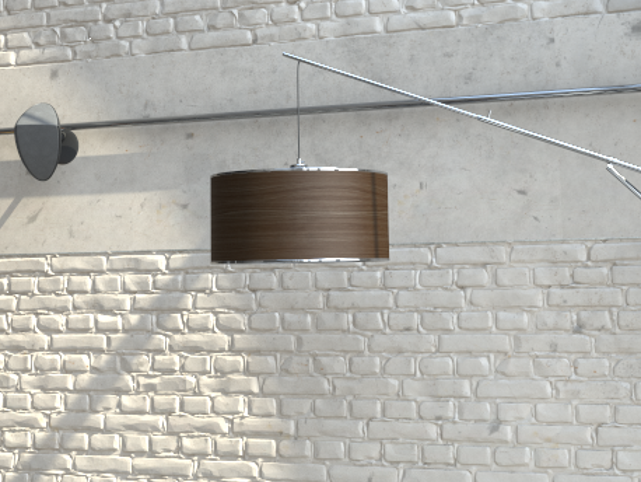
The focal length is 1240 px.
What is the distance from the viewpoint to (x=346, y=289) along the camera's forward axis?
460cm

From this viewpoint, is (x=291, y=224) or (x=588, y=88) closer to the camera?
(x=291, y=224)

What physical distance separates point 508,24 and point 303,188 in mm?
1223

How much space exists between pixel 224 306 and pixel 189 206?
0.41 m

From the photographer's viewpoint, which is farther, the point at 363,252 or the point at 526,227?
the point at 526,227

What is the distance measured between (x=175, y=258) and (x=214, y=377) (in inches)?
18.9

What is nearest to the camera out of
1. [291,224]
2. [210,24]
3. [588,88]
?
[291,224]

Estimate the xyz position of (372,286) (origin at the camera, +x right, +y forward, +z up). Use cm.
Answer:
(19, 456, -16)

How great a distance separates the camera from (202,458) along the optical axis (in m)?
4.81

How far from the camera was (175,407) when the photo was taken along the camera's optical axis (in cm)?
485

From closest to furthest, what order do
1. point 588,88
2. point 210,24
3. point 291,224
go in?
point 291,224, point 588,88, point 210,24

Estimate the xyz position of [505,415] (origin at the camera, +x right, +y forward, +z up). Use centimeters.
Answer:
(64, 437, -60)

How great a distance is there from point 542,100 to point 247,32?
120 centimetres

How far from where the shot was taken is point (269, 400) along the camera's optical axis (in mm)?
4710

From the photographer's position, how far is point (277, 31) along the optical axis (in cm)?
472

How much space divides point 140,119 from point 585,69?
68.9 inches

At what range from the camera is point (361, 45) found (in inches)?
181

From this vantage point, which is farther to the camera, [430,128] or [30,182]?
[30,182]

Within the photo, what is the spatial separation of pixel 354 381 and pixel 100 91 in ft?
5.15

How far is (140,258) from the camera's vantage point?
16.2 ft

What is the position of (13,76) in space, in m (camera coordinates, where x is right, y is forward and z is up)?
(-1.29, 5.17, 0.69)

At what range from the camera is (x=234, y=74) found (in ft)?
15.7

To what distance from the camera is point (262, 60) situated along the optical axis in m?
4.75
